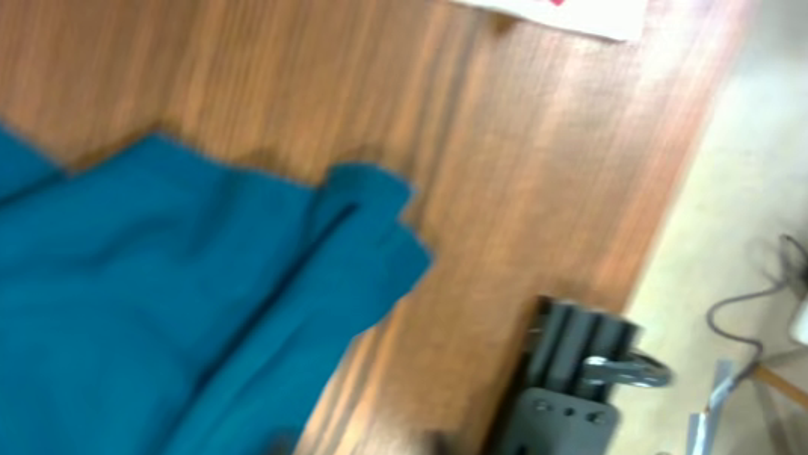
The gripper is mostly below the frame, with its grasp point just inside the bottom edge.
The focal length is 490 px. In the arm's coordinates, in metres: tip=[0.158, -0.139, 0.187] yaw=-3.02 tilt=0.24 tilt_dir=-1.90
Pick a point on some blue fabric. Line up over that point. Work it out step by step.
Blue fabric: at (132, 307)
Spot straight below the gripper: (337, 265)
Gap right in the image ≈ -0.118 m
Gap up in the image ≈ -0.025 m
Image right, in the arm's axes = (cos(yaw), sin(yaw)) = (cos(-3.02), sin(-3.02)) = (-0.993, -0.121)
Image up, in the arm's axes = (-sin(yaw), cos(yaw)) = (0.121, -0.993)
Move = gap right · image right + gap up · image up = -0.118 · (-0.993, -0.121) + (-0.025) · (0.121, -0.993) = (0.114, 0.039) m
Goal = tip + move = (0.158, -0.139) + (0.114, 0.039) = (0.272, -0.100) m
Distance to move = √(0.114² + 0.039²) = 0.120 m
Lined up before the move (within 0.02 m)? 0.120 ≥ 0.02, so no
